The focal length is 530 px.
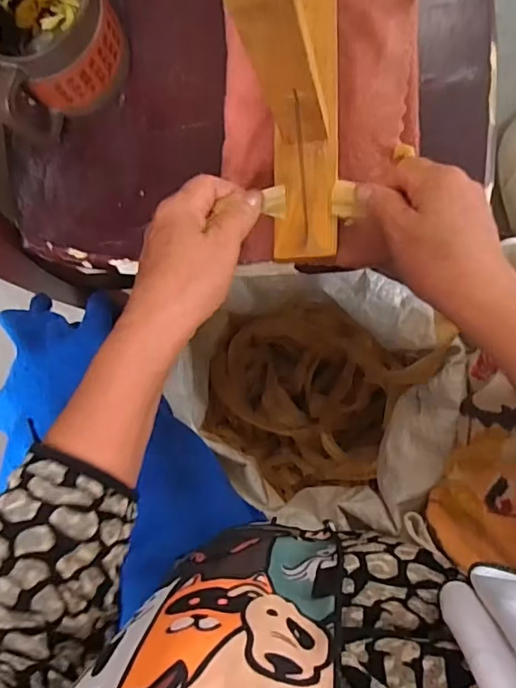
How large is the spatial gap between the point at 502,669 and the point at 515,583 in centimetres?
5.4

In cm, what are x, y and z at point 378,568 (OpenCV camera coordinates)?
(6.9, 12.9, 29.3)

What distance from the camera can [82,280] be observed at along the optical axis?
53.6 cm

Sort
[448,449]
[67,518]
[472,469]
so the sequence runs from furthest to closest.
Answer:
[448,449] → [472,469] → [67,518]

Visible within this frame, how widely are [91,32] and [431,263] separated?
0.294 m

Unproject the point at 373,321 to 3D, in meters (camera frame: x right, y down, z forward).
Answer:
(0.103, -0.019, 0.469)

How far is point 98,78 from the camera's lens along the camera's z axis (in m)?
0.418

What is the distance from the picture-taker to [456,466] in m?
0.403

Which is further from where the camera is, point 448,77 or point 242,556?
point 448,77

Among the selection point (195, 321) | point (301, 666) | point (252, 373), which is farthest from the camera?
point (252, 373)

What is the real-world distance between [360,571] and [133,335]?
0.618ft

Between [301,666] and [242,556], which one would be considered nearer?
[301,666]

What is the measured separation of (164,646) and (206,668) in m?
0.024

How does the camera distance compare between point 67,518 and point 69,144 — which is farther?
point 69,144

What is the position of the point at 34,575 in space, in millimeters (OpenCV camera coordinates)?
(-116, 121, 265)

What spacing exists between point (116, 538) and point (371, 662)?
15.4 cm

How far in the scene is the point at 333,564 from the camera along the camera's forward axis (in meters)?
0.296

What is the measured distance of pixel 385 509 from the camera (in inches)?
17.47

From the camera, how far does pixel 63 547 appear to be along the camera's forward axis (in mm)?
273

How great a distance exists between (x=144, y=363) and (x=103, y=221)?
0.609ft

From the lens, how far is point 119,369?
0.304 m

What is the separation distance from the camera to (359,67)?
0.411 m

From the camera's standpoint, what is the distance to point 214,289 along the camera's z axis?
321mm
